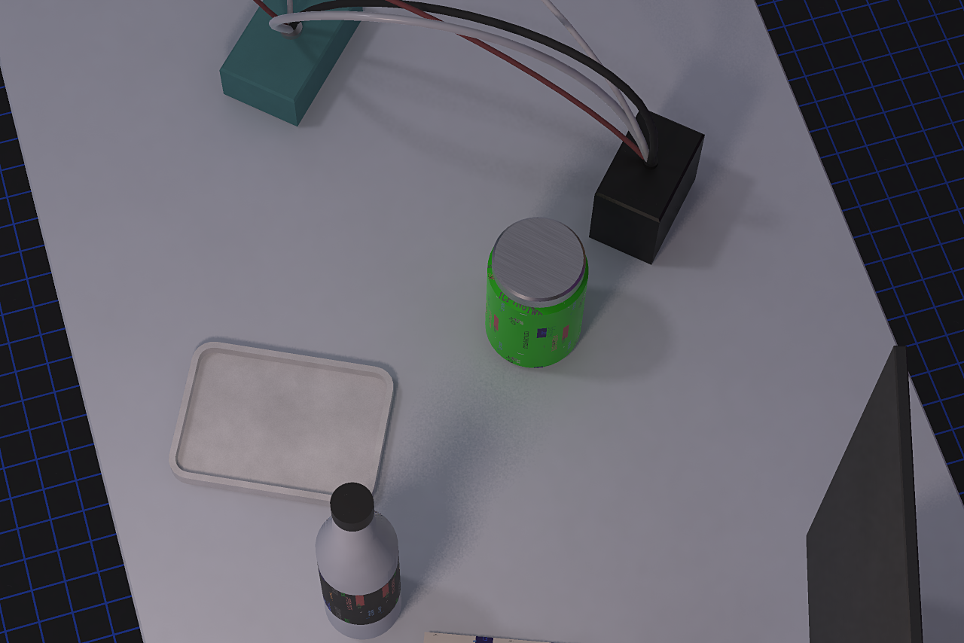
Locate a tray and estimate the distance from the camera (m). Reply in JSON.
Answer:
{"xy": [279, 423], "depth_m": 1.792}

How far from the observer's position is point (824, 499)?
1.597 metres

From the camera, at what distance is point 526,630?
172.8 centimetres

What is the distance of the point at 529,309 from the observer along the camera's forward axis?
1716 millimetres

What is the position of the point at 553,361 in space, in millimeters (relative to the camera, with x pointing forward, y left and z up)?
(1809, -58, -33)

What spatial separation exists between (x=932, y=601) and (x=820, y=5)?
1.362 m

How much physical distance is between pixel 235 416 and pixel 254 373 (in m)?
0.040

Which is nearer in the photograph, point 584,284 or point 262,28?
point 584,284

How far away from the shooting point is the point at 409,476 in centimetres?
177.8

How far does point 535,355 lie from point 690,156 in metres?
0.206

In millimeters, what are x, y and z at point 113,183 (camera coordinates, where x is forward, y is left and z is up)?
(1882, 312, 117)

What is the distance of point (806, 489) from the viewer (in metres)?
1.779

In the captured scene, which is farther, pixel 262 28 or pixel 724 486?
pixel 262 28

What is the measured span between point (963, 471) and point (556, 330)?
1074 mm

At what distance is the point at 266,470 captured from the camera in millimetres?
1775

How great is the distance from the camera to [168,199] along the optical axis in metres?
1.877

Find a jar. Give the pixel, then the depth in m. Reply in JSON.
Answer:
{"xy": [535, 292], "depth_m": 1.703}

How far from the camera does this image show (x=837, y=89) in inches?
113.77
